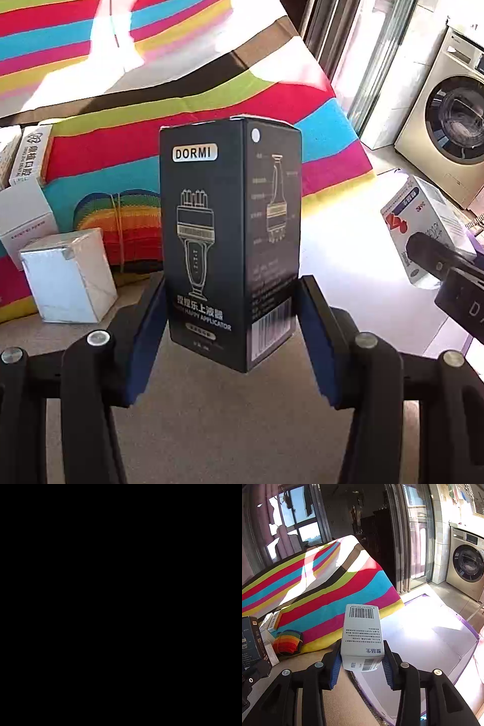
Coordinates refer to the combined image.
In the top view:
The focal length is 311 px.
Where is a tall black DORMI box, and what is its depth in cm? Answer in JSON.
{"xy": [230, 243], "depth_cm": 9.3}
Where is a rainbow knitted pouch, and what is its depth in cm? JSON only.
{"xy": [124, 218], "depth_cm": 18.7}
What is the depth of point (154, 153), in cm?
29.2
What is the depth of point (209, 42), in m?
0.426
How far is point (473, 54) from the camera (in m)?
1.081
